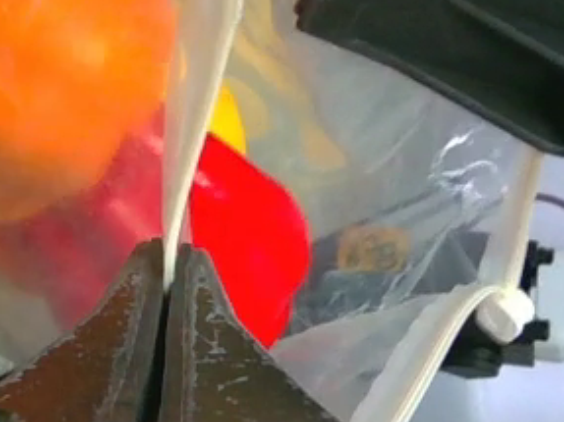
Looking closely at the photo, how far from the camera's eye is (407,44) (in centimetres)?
21.6

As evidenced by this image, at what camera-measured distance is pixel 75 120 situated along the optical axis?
16.9 cm

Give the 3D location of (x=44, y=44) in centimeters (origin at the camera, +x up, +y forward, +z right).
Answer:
(3.4, 17.0, -4.9)

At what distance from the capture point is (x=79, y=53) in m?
0.168

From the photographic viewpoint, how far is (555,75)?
222 mm

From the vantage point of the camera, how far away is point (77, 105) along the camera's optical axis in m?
0.169

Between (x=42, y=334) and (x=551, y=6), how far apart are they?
0.144m

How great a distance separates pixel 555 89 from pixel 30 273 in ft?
0.458

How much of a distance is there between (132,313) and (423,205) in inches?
6.28

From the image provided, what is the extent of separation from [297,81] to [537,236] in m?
0.652

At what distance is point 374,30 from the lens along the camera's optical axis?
0.213 meters

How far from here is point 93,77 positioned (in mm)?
168

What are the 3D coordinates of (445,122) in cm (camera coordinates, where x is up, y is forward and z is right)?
(2.6, 24.6, 4.6)

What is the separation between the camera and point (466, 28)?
213 mm

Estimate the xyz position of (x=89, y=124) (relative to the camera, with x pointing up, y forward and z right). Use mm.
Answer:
(18, 169, -39)

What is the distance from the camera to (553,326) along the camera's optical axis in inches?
20.58
